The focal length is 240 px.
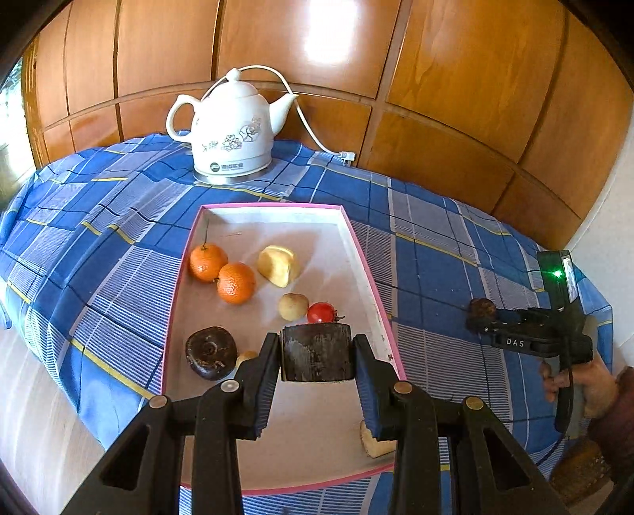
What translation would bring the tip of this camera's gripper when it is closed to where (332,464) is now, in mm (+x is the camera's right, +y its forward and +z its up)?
(13, 18, -111)

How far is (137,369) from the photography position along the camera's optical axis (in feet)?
0.534

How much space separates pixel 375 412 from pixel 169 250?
29.1cm

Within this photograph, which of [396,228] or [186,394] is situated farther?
[396,228]

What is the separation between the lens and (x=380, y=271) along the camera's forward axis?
0.300 metres

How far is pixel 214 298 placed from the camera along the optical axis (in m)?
0.229

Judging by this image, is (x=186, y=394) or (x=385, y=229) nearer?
(x=186, y=394)

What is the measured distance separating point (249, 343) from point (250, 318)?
0.025 meters

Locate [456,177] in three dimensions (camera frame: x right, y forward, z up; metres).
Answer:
(0.344, 0.485, 0.240)

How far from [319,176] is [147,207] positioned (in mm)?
307

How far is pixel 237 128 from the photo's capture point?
0.312 m

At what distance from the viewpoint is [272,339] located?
0.350 feet

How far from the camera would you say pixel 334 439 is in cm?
16.2

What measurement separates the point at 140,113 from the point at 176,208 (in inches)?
19.73

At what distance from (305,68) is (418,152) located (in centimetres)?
31.3

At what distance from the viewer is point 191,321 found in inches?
8.18

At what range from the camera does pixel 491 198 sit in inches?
19.42

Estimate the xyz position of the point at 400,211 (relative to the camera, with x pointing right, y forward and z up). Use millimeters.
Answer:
(155, 411, 118)

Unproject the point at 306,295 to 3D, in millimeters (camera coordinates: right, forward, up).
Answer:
(-9, 251, -19)

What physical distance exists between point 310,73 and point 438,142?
31.8cm

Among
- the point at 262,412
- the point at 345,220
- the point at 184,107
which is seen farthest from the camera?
the point at 184,107

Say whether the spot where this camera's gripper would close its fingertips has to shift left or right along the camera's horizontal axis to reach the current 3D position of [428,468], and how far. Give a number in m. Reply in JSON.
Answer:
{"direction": "right", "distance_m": 0.027}

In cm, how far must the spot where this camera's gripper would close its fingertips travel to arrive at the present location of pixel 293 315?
8.6

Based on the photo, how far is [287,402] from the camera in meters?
0.178

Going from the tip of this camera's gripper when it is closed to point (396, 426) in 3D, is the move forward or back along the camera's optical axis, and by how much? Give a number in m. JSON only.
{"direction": "back", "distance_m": 0.070}

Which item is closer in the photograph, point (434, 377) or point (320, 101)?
point (434, 377)

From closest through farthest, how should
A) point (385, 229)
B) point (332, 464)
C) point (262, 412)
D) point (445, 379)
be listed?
point (262, 412)
point (332, 464)
point (445, 379)
point (385, 229)
